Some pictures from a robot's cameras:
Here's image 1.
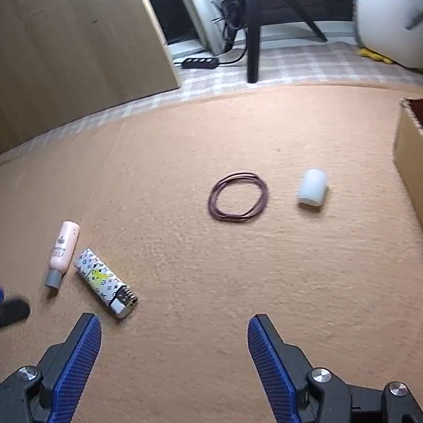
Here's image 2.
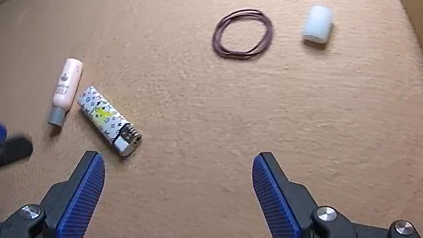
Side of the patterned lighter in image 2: left.
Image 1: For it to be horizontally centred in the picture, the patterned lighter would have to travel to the right.
